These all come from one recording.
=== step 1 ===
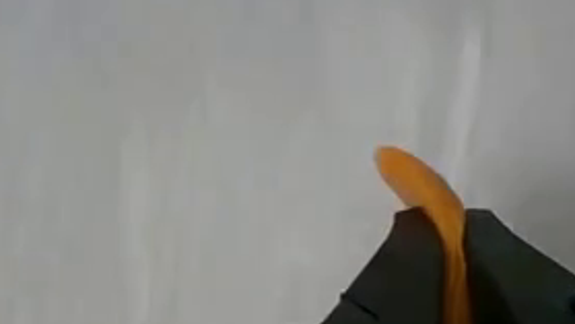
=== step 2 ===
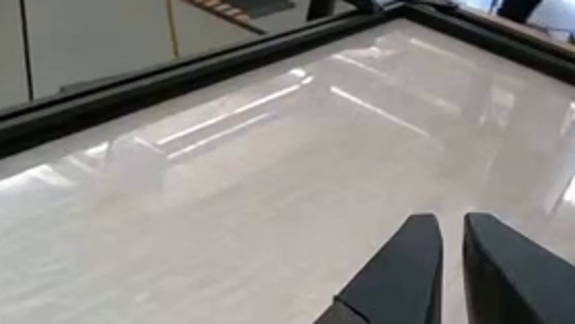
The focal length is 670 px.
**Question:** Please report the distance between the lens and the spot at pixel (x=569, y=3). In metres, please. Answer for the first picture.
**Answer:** 0.181

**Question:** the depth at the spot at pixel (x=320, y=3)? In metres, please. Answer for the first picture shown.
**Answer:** 0.210

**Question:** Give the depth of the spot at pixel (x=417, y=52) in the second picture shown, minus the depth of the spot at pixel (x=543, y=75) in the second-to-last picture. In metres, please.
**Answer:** 0.490

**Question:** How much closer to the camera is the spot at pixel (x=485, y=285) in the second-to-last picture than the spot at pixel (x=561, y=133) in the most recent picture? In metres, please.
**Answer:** 0.486

